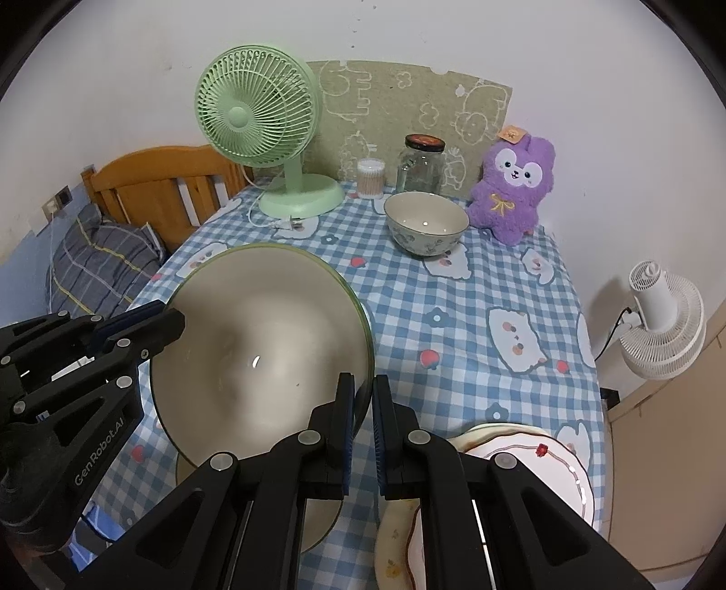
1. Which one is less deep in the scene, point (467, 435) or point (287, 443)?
Comparing point (467, 435) with point (287, 443), the nearer to the camera is point (287, 443).
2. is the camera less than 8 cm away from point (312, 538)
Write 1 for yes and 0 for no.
0
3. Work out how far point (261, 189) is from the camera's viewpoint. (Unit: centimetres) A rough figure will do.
The distance between the lens and point (261, 189) is 55 cm.
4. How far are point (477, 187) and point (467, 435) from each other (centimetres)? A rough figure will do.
The actual distance between point (477, 187) and point (467, 435) is close to 43 cm.
